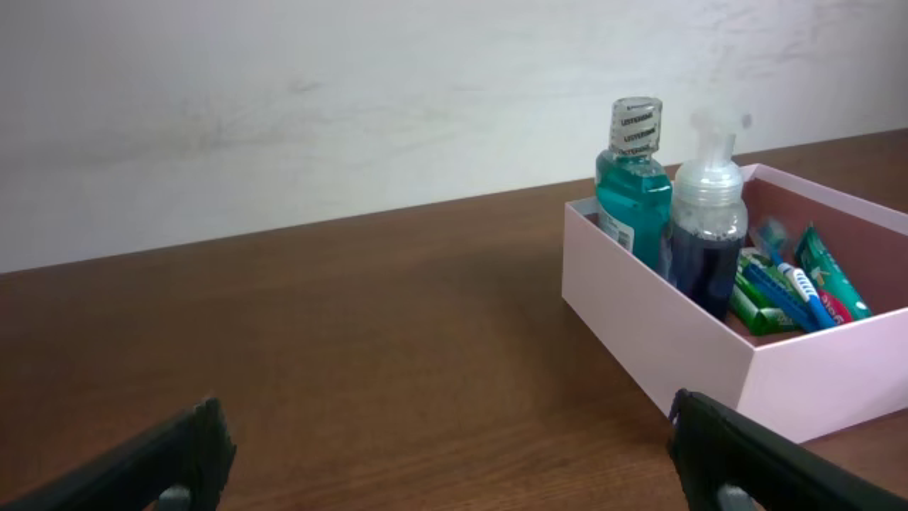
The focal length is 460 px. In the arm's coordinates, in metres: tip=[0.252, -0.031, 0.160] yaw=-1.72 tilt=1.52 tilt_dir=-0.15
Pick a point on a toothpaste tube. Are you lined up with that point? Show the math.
Toothpaste tube: at (840, 297)
Spot straight below the gripper: below the image
Error right in the image ≈ 0.265 m
Error up in the image ≈ 0.203 m
Image right, in the arm's axes = (cos(yaw), sin(yaw)) = (cos(-1.72), sin(-1.72)) = (-0.149, -0.989)
Image up, in the arm's axes = (-sin(yaw), cos(yaw)) = (0.989, -0.149)
Move = error right × image right + error up × image up = 0.265 × (-0.149, -0.989) + 0.203 × (0.989, -0.149) = (0.161, -0.292) m
New position = tip + move = (0.252, -0.031) + (0.161, -0.292) = (0.413, -0.323) m
Length of the move = √(0.161² + (-0.292)²) = 0.333 m
Lined up (within 0.02 m)? 0.333 ≥ 0.02, so no
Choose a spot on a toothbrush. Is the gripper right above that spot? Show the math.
Toothbrush: at (768, 236)
Spot straight below the gripper: below the image
Error right in the image ≈ 0.264 m
Error up in the image ≈ 0.290 m
Image right, in the arm's axes = (cos(yaw), sin(yaw)) = (cos(-1.72), sin(-1.72)) = (-0.149, -0.989)
Image up, in the arm's axes = (-sin(yaw), cos(yaw)) = (0.989, -0.149)
Move = error right × image right + error up × image up = 0.264 × (-0.149, -0.989) + 0.290 × (0.989, -0.149) = (0.247, -0.304) m
New position = tip + move = (0.252, -0.031) + (0.247, -0.304) = (0.499, -0.335) m
Length of the move = √(0.247² + (-0.304)²) = 0.392 m
Lined up (within 0.02 m)? 0.392 ≥ 0.02, so no
